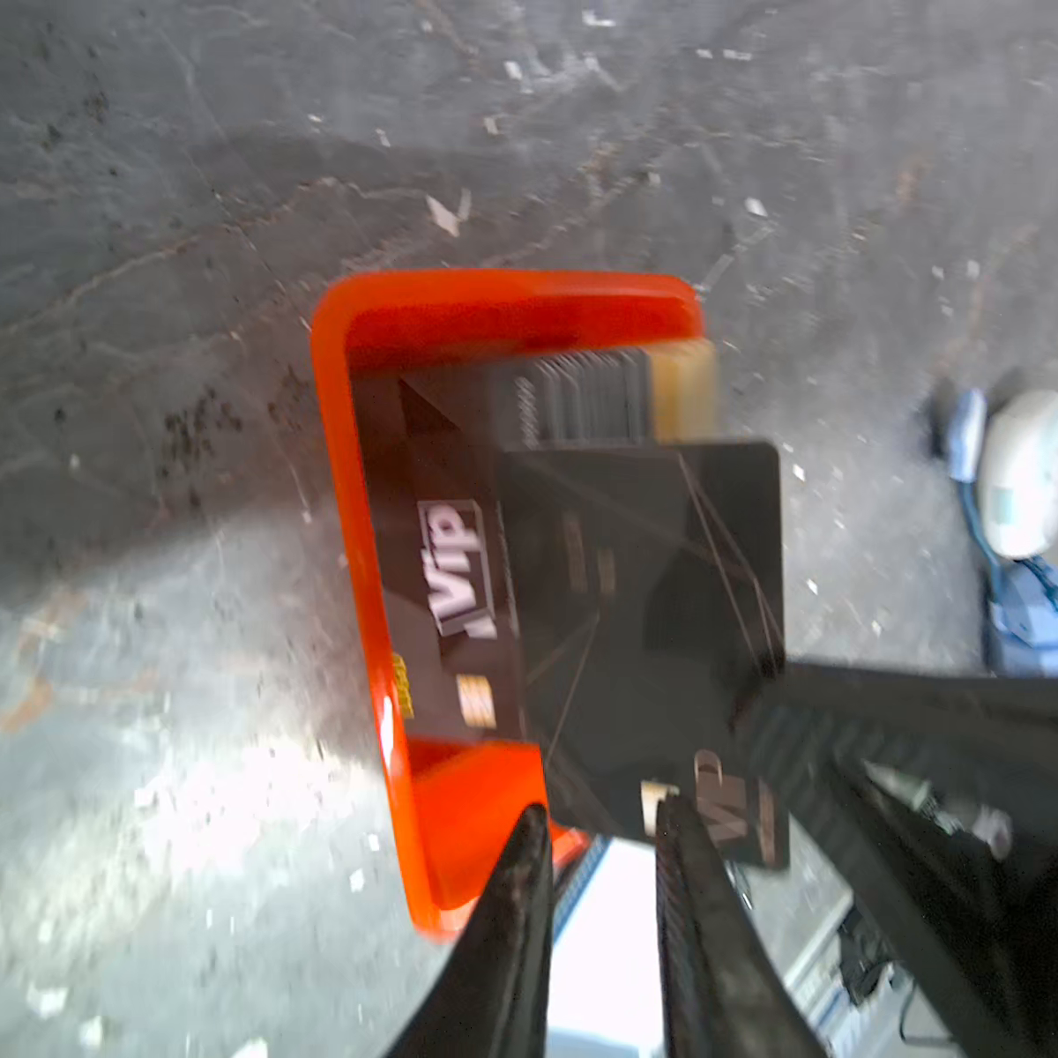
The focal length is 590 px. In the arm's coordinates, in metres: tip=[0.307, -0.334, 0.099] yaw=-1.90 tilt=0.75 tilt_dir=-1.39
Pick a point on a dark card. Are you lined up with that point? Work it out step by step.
Dark card: at (642, 534)
Going straight down, the gripper lands at: (427, 690)
Error right in the picture ~ 0.021 m
Error up in the picture ~ 0.042 m
Picture right, in the arm's axes = (cos(yaw), sin(yaw)) = (cos(-1.90), sin(-1.90)) = (-0.323, -0.946)
Picture up, in the arm's axes = (-sin(yaw), cos(yaw)) = (0.946, -0.323)
Move = error right * picture right + error up * picture up = 0.021 * (-0.323, -0.946) + 0.042 * (0.946, -0.323) = (0.033, -0.033) m
New position = tip + move = (0.307, -0.334) + (0.033, -0.033) = (0.340, -0.367) m
Distance to move = sqrt(0.033**2 + (-0.033)**2) = 0.047 m
Lined up (within 0.02 m)? 0.047 >= 0.02, so no
